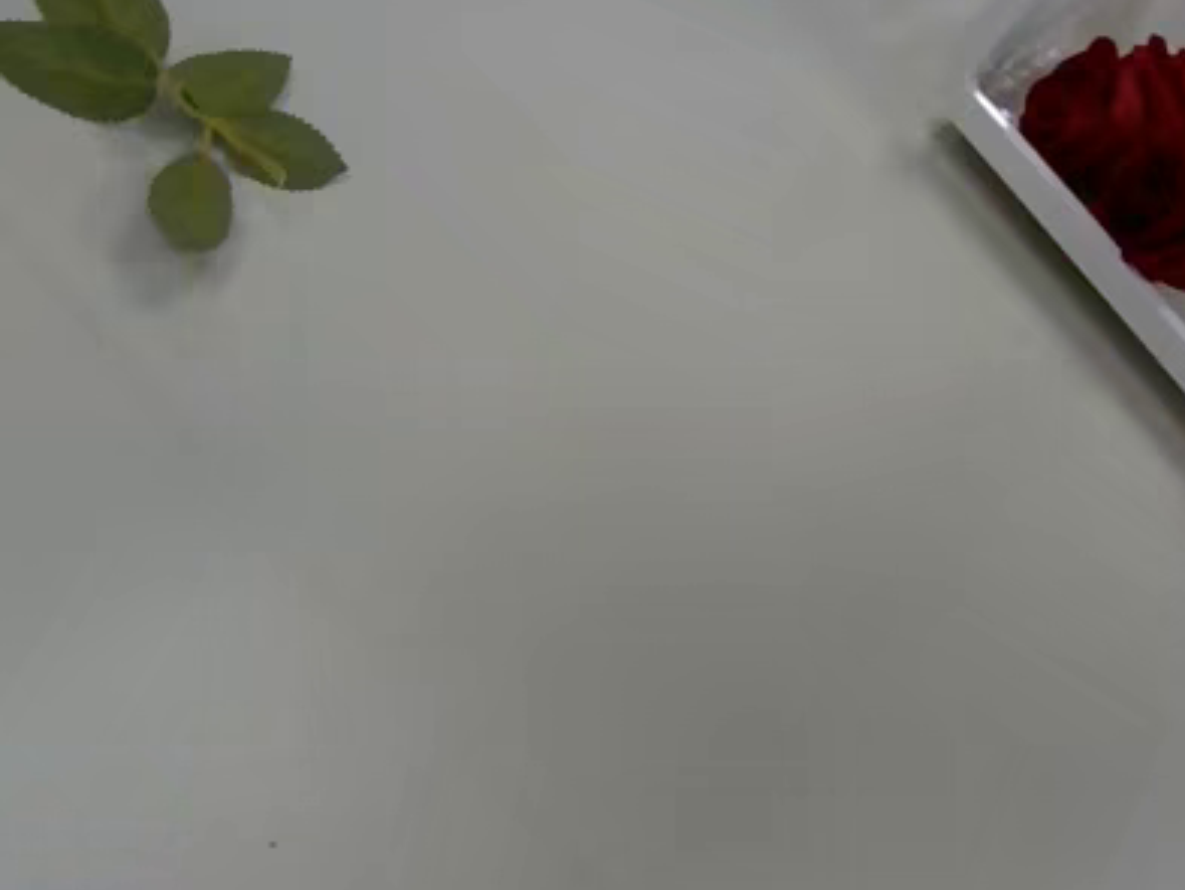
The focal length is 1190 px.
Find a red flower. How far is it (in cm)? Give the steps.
Location: (1144, 146)
Edges: (1109, 41), (1157, 281)
Apparent span = √((1157 − 1109)² + (281 − 41)²) = 245 px
Real span ≈ 14.3 cm
Depth = focal length × real span / apparent span = 1190 × 14.3 / 245 = 69.5 cm
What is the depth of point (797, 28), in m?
0.659
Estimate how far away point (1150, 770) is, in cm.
55.5
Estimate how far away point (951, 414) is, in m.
0.586
